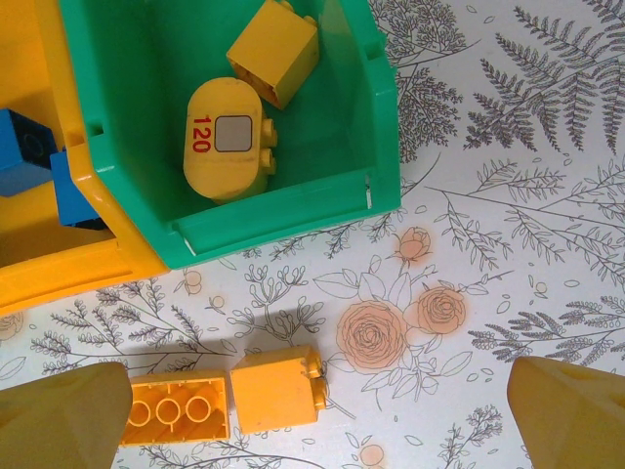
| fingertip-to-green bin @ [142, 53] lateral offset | Left: 94 millimetres |
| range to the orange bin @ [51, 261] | 182 millimetres |
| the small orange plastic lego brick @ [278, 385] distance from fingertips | 100 millimetres |
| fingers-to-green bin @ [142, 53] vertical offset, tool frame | Up: 74 millimetres |
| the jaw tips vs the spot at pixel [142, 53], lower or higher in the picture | Lower |
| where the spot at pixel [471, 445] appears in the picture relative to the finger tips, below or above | Below |
